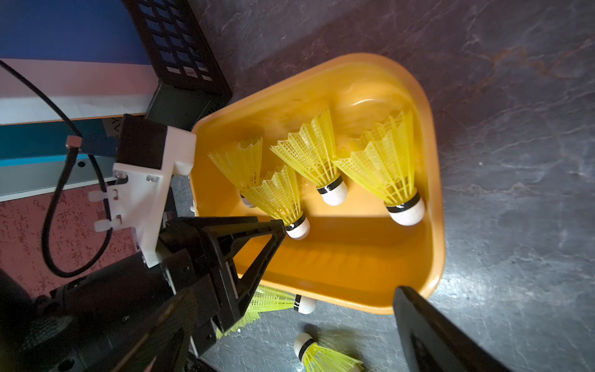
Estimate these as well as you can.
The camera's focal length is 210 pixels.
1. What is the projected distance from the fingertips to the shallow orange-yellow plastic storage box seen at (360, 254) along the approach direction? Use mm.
92 mm
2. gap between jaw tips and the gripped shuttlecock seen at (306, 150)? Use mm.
109 mm
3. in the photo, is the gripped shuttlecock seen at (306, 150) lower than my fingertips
no
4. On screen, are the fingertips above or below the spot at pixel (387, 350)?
above
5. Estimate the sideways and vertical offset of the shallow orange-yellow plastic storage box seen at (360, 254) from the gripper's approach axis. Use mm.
right: 65 mm, down: 63 mm
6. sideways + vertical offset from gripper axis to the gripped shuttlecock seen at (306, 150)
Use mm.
right: 10 mm, up: 32 mm
